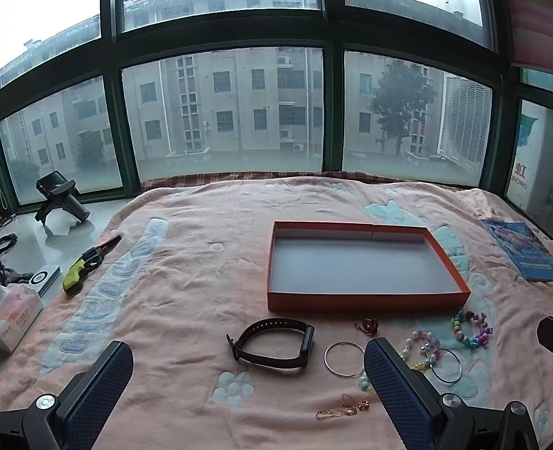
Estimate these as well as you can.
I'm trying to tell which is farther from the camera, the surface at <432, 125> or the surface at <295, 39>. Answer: The surface at <432, 125> is the more distant one.
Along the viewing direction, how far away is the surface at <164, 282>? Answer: 39.7 centimetres, roughly.
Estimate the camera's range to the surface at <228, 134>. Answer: The depth is 75.6 centimetres.
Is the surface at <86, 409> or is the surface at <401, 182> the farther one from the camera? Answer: The surface at <401, 182> is the farther one.
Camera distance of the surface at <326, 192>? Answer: 69.2 centimetres from the camera.
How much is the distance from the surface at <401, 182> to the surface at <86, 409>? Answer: I get 87.0 centimetres.
